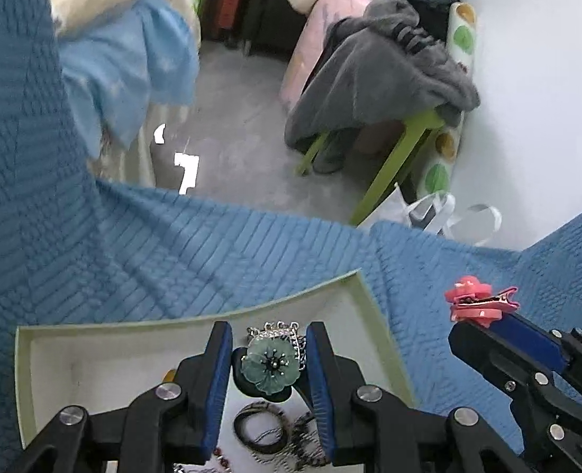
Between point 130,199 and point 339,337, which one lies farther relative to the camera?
point 130,199

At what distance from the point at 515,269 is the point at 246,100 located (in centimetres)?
107.9

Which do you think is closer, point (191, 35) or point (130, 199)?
point (130, 199)

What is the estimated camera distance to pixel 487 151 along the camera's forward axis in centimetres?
77.2

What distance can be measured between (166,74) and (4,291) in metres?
0.471

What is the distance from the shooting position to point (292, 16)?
3.924 feet

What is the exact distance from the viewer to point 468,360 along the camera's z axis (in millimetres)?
120

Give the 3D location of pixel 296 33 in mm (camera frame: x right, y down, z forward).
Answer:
(38, -926, 1280)

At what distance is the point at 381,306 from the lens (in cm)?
34.4

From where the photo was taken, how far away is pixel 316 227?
1.279 feet

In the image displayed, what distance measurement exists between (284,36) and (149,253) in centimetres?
137.9

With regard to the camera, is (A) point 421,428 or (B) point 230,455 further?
(B) point 230,455

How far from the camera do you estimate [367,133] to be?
112.2 cm

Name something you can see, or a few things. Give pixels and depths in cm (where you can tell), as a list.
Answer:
- pale green tray (26, 375): 13.0 cm
- pink flower clip (478, 303): 12.8 cm
- silver chain (276, 328)

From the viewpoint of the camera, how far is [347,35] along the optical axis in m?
0.741

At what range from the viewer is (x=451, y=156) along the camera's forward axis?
34.02 inches

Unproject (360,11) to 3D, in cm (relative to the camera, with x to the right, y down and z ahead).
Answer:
(21.2, -65.3, 77.0)

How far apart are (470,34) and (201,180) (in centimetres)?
98.5
